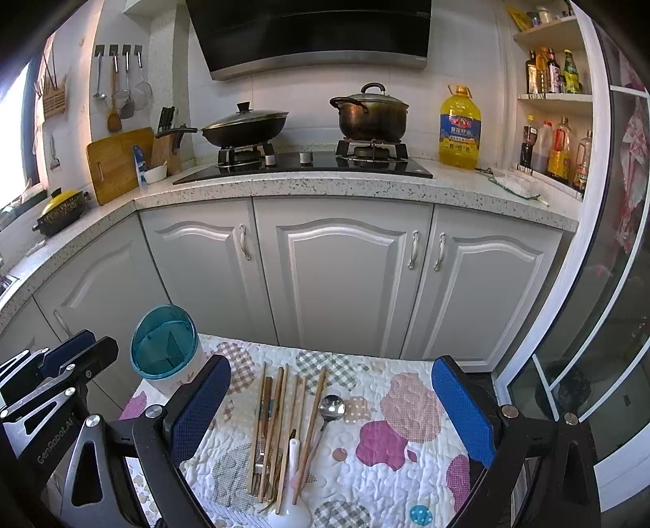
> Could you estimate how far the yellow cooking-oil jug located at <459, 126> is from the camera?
Estimated at 69.7 cm.
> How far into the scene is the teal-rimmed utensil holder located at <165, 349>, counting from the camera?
32.8 cm or so.
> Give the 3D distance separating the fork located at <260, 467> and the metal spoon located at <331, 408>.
Roughly 14.3 cm.
